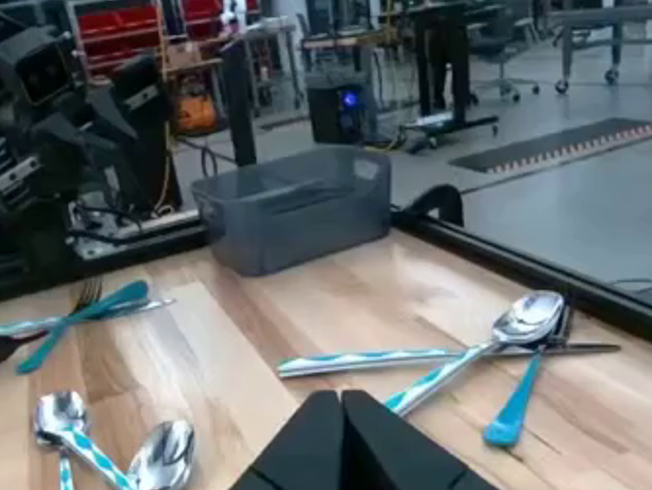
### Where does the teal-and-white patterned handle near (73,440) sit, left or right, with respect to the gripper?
left

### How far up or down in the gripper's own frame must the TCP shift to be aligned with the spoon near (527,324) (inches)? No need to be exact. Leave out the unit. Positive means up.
-4

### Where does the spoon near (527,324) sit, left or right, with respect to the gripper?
right

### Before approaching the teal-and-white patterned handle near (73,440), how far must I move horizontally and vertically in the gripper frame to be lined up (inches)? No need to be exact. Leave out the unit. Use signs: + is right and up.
(-6, -6)

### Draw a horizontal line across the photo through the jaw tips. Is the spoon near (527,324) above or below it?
above

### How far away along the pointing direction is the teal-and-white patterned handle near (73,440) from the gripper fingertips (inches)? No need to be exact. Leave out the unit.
10

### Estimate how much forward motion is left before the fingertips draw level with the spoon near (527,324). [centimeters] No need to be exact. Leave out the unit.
31

